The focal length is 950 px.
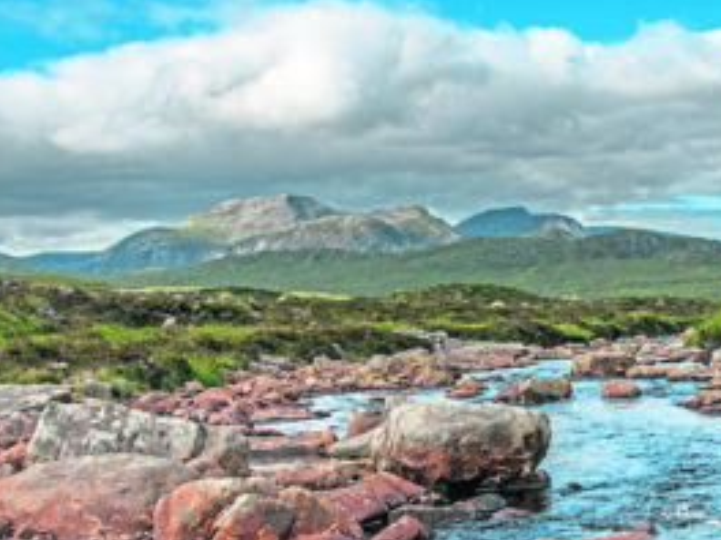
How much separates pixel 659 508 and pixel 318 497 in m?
5.98

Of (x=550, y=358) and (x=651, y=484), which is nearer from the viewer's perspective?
(x=651, y=484)

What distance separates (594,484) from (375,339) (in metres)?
52.9

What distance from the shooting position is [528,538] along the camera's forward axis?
1463cm

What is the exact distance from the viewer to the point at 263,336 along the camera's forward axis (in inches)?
2564

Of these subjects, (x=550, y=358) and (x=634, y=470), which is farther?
(x=550, y=358)

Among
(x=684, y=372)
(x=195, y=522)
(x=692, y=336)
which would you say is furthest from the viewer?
(x=692, y=336)

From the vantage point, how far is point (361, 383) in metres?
48.6

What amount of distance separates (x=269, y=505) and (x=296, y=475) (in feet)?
16.9

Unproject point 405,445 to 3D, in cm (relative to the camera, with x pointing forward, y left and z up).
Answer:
(1861, -90, -344)

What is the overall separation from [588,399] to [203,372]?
63.6 ft

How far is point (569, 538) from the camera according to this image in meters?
14.4

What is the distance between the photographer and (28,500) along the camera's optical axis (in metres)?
16.0

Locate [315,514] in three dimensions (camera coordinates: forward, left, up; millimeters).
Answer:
(14783, 648, -3742)

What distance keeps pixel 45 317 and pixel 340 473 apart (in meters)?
48.9

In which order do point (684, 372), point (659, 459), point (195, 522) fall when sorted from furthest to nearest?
point (684, 372) > point (659, 459) > point (195, 522)

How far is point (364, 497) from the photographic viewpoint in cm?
1669

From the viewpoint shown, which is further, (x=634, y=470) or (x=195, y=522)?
(x=634, y=470)

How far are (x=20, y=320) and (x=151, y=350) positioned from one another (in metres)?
10.9

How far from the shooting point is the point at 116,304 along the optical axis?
7832 cm

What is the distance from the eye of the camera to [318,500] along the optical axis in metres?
15.1

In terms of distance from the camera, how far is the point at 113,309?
75.7 meters

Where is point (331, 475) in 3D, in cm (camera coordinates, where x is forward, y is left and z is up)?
(1887, 51, -404)
